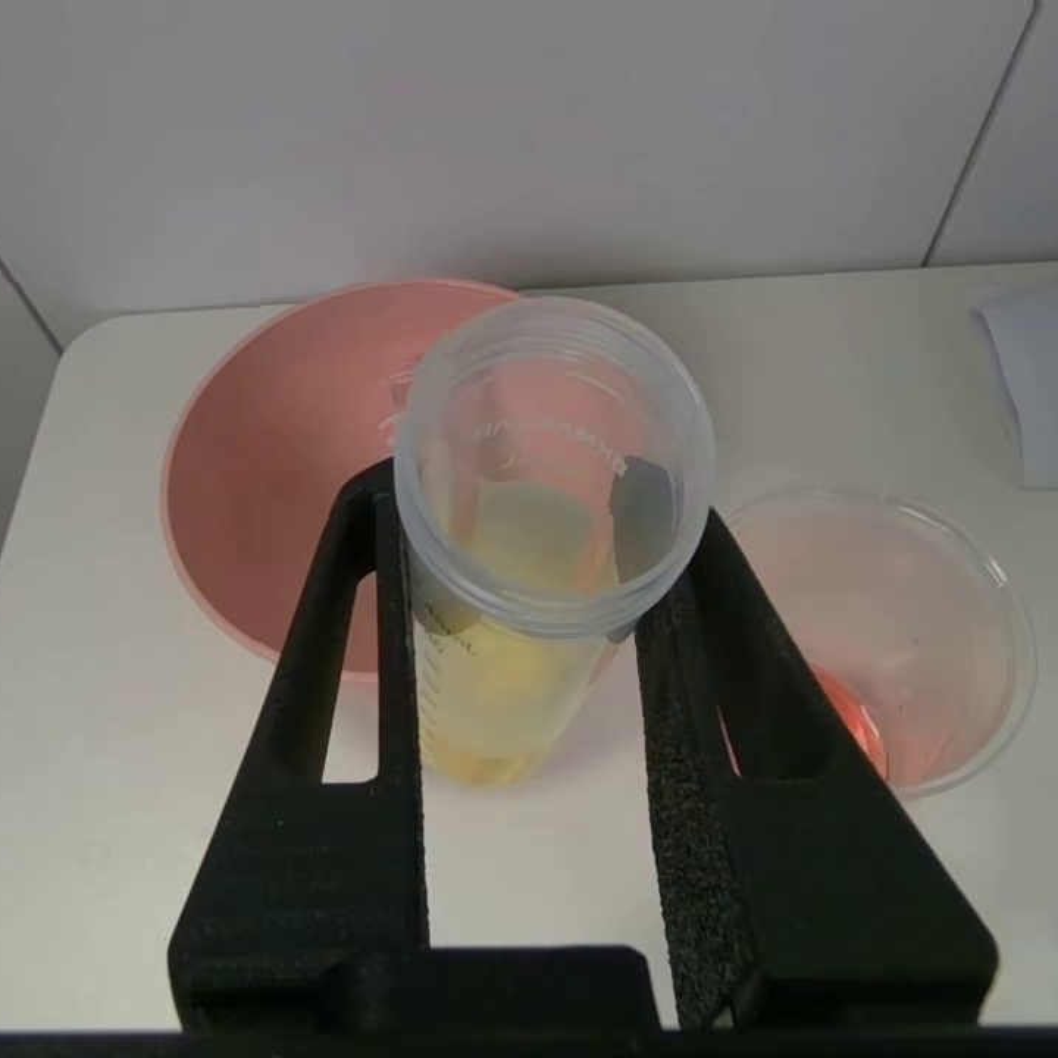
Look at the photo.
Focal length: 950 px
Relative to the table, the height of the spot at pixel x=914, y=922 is 10 in.
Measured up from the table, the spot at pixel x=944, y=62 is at 4 in.
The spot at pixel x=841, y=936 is 10 in above the table.
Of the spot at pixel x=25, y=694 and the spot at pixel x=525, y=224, the spot at pixel x=525, y=224 is higher.
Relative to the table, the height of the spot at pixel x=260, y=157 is 3 in.
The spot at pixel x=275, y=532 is 1 in above the table.
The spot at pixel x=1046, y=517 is 0 in above the table.
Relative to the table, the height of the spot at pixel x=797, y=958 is 10 in.
